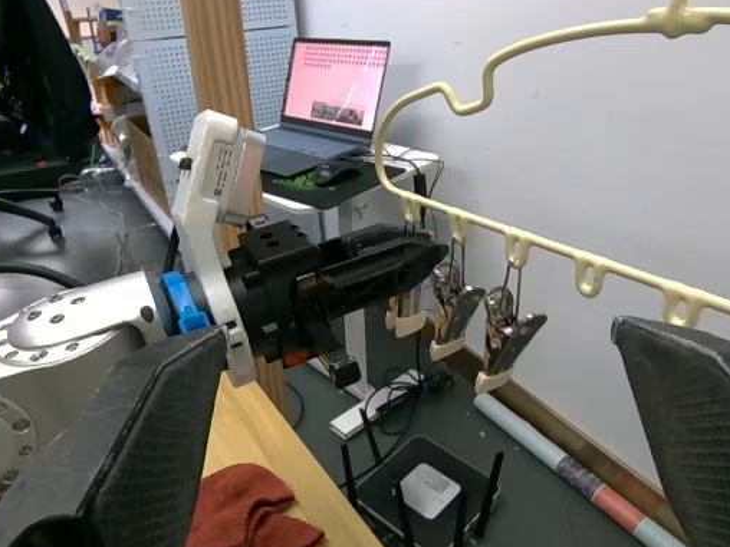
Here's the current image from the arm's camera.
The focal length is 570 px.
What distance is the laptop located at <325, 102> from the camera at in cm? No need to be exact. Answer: The camera is 131 centimetres from the laptop located at <325, 102>.
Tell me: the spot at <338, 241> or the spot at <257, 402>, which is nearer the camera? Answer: The closer one is the spot at <338, 241>.
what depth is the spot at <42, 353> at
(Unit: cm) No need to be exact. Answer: I'd say 20 centimetres.
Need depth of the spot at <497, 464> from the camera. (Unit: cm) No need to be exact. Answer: It's 101 centimetres away.
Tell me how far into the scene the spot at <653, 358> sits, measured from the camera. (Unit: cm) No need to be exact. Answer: Close to 9 centimetres.
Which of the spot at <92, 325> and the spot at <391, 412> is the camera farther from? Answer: Farther: the spot at <391, 412>
